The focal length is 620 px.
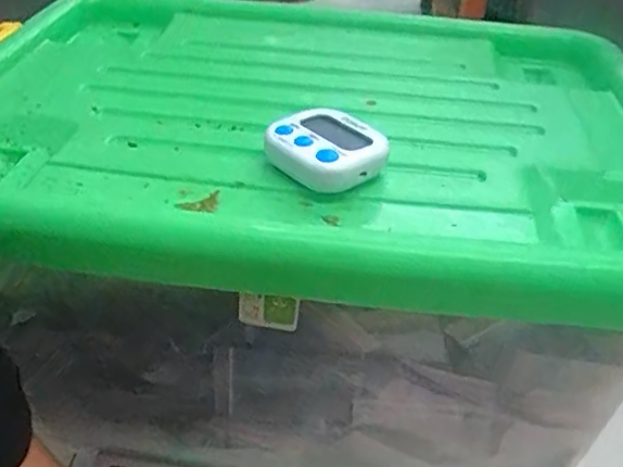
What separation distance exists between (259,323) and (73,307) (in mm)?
127

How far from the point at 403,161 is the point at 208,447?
26.4cm

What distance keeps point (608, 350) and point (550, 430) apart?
8.8 cm

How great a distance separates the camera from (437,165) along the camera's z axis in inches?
15.22

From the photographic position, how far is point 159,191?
0.36m

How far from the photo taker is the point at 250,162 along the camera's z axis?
37.6cm

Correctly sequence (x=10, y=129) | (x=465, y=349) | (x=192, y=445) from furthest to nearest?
(x=192, y=445), (x=10, y=129), (x=465, y=349)

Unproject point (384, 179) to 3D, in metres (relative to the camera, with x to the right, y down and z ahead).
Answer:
(0.044, -0.032, 0.369)

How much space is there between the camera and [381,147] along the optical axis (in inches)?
14.07

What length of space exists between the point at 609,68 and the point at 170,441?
0.46m

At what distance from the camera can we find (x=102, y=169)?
0.37 meters

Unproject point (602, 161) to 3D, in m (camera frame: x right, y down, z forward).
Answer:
(0.184, -0.046, 0.389)

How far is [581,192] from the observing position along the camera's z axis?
0.38m

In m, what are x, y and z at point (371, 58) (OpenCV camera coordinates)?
(0.052, -0.151, 0.532)

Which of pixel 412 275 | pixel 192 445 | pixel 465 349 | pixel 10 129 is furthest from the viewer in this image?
pixel 192 445

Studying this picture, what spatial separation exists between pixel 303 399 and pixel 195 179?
16.4cm

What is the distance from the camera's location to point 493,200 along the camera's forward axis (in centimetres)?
35.5

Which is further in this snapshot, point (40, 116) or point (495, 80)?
point (495, 80)

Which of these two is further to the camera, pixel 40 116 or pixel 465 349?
pixel 40 116

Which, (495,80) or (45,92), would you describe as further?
(495,80)

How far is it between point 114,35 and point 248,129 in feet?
0.75

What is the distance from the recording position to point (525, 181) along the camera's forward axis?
372mm

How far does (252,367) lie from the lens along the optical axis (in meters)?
0.41
